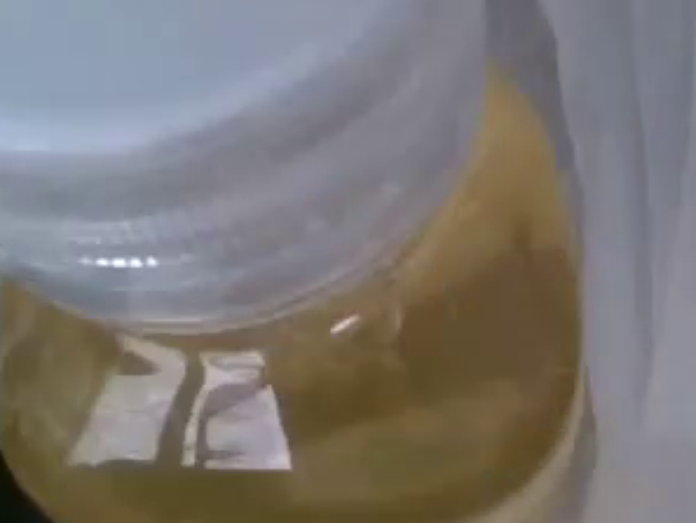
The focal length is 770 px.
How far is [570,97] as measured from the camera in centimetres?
23.6

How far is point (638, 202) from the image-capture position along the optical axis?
0.179 meters

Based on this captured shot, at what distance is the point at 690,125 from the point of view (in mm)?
162

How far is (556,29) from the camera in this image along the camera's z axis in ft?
0.843
